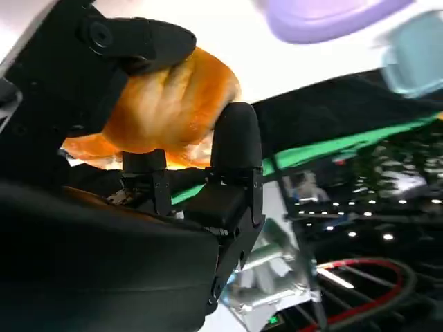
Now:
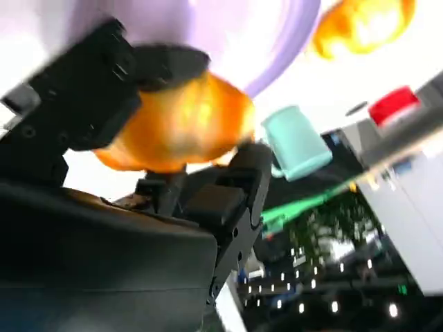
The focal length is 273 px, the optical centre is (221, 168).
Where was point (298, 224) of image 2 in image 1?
[364, 155]
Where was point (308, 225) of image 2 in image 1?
[374, 157]
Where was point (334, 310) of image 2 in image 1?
[386, 241]
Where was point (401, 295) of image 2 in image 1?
out of view
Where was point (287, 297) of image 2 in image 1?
[338, 224]
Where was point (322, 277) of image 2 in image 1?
[378, 209]
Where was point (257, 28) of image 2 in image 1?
out of view
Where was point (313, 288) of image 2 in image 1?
[367, 218]
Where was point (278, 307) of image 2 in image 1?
[328, 231]
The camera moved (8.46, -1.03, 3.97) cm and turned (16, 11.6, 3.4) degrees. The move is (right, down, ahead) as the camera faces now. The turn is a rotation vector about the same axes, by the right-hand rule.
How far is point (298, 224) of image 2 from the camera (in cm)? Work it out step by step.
Same point in image 1: (364, 155)
Lens distortion: small
With the camera's turn undone = (364, 155) rotated by (-16, -11.6, -3.4) degrees = (303, 224)
Shift in x = 303 - 298 = 5 px, too small to triangulate
Depth ~ 418.9 cm
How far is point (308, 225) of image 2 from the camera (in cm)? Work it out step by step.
Same point in image 1: (374, 157)
Lens distortion: small
With the camera's turn undone = (374, 157) rotated by (-16, -11.6, -3.4) degrees = (312, 225)
Shift in x = 312 - 308 = 4 px, too small to triangulate
Depth ~ 413.5 cm
